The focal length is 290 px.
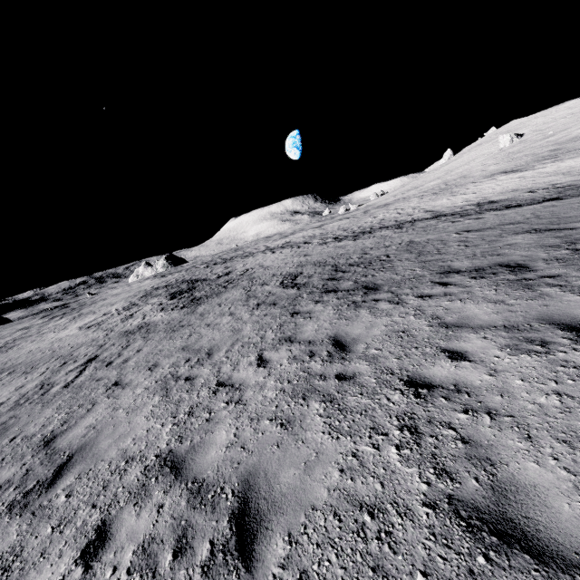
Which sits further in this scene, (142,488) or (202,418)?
(202,418)

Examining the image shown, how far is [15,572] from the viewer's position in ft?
11.4

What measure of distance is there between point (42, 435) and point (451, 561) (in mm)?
8393

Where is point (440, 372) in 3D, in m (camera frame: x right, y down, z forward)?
(2.47, 1.35, 4.74)

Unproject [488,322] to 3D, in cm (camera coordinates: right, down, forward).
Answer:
(398, 65, 582)

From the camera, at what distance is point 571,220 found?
11164 mm

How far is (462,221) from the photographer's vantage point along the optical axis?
1816cm

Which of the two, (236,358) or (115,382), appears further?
(115,382)

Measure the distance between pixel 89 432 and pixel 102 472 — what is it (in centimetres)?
186

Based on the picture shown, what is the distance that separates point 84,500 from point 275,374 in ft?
11.8

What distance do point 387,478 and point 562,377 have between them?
9.28 ft

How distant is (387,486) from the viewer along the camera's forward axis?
10.4 ft

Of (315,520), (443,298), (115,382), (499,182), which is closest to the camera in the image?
(315,520)

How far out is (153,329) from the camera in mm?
14203

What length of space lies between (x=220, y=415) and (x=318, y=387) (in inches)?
74.6

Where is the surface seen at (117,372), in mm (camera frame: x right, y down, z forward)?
(-5697, 2707, 9570)

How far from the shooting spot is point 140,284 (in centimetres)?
5822

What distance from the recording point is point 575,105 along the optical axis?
50625 mm

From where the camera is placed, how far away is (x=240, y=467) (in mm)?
4039

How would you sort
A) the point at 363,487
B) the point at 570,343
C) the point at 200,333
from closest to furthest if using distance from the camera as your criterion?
the point at 363,487
the point at 570,343
the point at 200,333

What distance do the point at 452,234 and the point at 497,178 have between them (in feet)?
80.7

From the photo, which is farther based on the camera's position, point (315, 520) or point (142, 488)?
point (142, 488)

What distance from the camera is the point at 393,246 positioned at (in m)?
16.7
